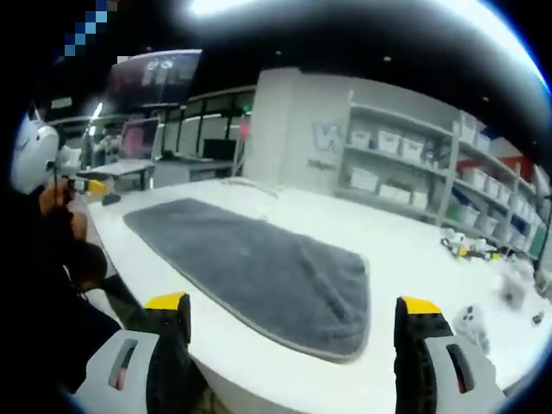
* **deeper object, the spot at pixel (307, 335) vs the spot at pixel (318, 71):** the spot at pixel (318, 71)
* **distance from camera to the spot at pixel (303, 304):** 27 centimetres
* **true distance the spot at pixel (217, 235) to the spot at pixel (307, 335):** 34 centimetres
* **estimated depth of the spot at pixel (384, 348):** 19 centimetres
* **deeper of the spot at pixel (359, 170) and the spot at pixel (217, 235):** the spot at pixel (359, 170)
